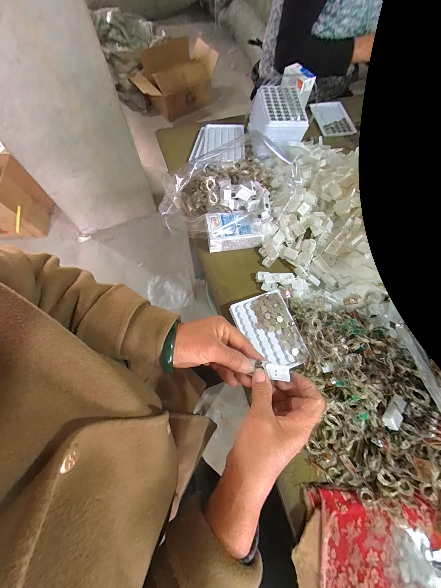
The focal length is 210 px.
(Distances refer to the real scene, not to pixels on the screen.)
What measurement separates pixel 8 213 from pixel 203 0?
2268 millimetres

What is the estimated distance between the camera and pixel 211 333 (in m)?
0.27

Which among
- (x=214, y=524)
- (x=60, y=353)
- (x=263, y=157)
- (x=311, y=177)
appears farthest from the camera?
(x=263, y=157)

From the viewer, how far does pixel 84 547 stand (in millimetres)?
135

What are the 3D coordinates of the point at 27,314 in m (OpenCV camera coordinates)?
(-0.145, 0.015, 0.161)

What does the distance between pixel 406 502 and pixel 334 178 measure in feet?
1.72

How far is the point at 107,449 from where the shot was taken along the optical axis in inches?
7.31

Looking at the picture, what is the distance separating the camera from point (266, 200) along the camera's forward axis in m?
0.40

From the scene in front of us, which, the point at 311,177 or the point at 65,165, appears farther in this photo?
the point at 65,165

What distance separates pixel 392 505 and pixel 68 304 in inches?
19.14

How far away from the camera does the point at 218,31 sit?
1756 millimetres

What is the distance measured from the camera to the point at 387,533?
10.79 inches

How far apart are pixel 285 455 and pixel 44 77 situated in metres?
1.03

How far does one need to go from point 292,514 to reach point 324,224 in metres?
0.48

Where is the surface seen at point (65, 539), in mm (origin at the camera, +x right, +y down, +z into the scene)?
(-96, 152, 133)

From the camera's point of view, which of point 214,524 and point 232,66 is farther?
point 232,66

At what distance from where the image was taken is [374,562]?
0.27 meters

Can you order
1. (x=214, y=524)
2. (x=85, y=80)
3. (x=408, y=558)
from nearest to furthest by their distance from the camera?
(x=214, y=524), (x=408, y=558), (x=85, y=80)

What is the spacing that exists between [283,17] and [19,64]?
73.6 cm

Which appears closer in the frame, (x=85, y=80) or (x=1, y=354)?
(x=1, y=354)

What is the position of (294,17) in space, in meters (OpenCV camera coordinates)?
(0.200, -0.742, 0.575)

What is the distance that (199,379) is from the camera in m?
0.48

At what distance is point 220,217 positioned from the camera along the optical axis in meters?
0.41
